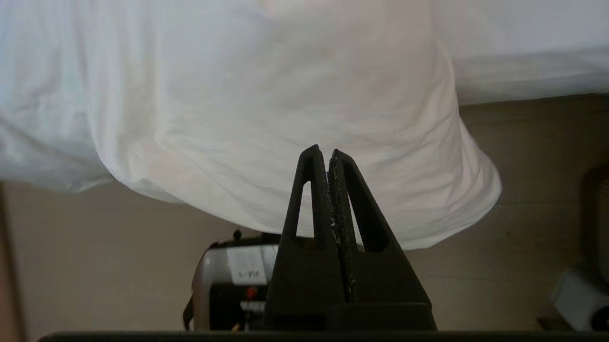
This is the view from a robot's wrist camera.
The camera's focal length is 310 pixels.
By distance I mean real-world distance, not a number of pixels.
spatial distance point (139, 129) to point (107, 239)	1240 millimeters
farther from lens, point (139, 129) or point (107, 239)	Point (107, 239)
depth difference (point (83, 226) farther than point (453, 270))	555 millimeters
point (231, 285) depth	769 millimeters
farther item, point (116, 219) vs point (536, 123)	Point (116, 219)
